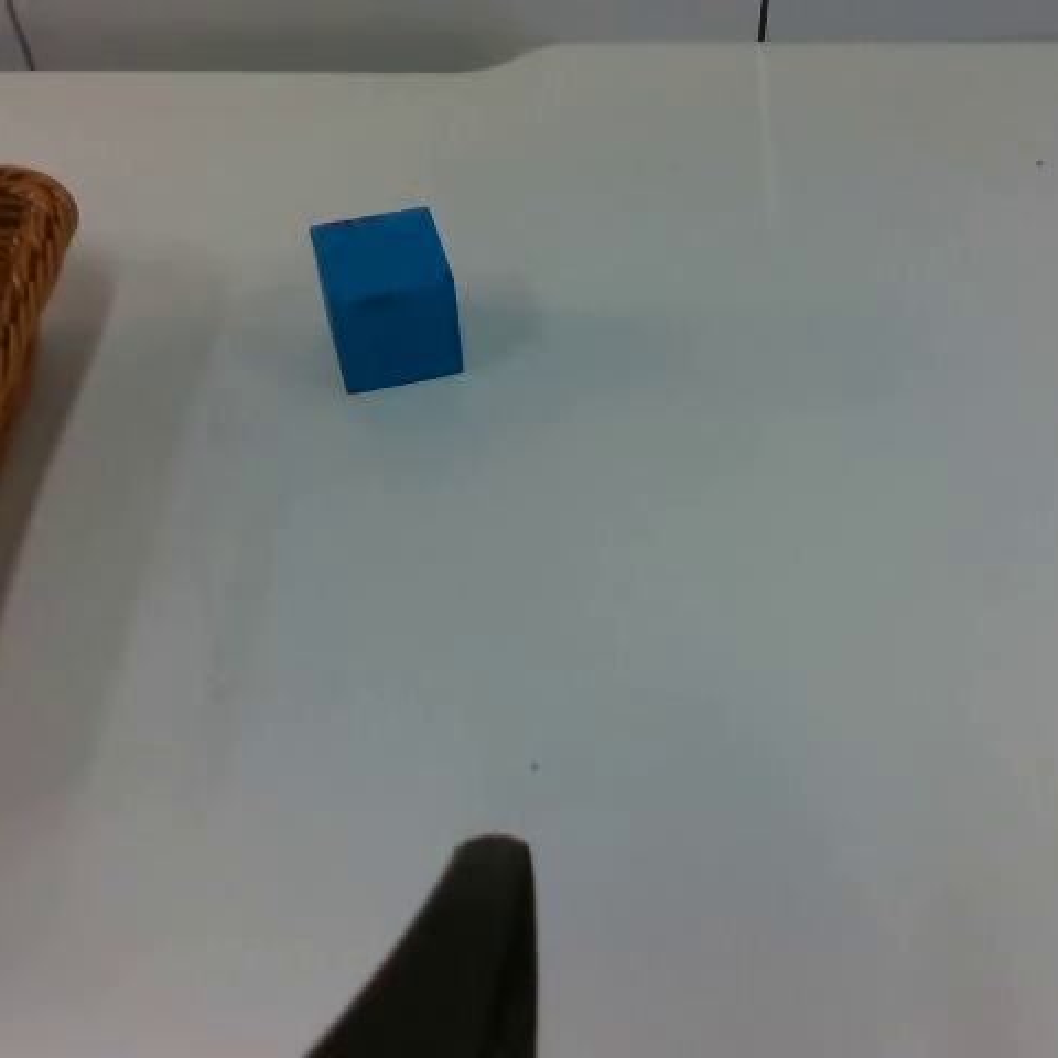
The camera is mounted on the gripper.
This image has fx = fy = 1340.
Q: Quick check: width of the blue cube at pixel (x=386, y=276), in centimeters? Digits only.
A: 5.1
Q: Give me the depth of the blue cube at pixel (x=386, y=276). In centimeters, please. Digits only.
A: 53.0
